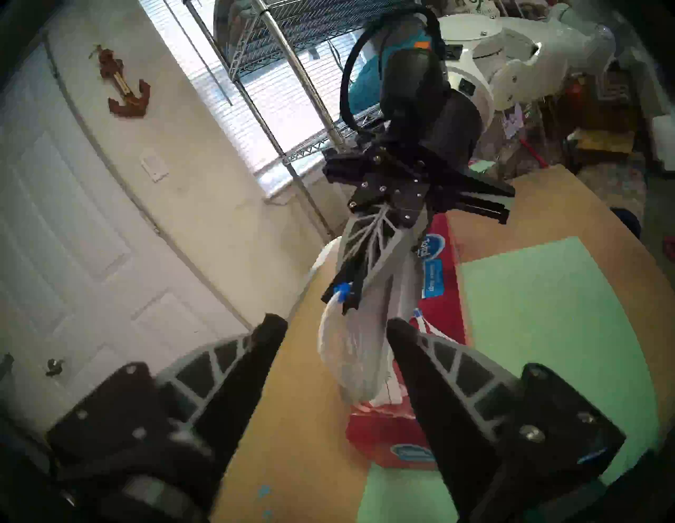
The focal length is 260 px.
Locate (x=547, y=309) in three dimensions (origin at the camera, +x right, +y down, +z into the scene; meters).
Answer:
(0.195, 0.045, 0.212)

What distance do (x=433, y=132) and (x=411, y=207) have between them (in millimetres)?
53

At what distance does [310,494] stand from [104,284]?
3.617ft

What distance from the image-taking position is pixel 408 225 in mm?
163

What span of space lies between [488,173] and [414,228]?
0.90 metres

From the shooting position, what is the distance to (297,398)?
27.3 centimetres

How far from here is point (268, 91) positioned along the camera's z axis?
104.6 centimetres

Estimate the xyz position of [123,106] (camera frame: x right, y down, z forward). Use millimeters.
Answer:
(-747, -539, 732)

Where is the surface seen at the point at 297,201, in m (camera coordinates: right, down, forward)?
(-0.168, -0.262, 1.123)

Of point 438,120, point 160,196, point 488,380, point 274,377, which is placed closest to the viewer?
point 488,380

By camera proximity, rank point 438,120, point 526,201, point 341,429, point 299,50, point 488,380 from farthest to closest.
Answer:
point 299,50 > point 526,201 > point 341,429 > point 438,120 > point 488,380

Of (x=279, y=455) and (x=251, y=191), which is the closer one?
(x=279, y=455)

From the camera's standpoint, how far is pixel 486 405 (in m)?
0.06

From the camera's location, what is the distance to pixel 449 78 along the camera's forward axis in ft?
0.58

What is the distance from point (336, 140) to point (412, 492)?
66.3 centimetres

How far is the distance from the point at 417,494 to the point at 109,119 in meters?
1.23

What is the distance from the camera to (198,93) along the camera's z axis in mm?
860

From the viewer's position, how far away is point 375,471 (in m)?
0.18

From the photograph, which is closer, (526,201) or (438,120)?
(438,120)

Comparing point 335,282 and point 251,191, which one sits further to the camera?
point 251,191

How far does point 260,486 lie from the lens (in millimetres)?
203

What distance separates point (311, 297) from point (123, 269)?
89.3cm

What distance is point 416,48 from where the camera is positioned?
5.23 inches
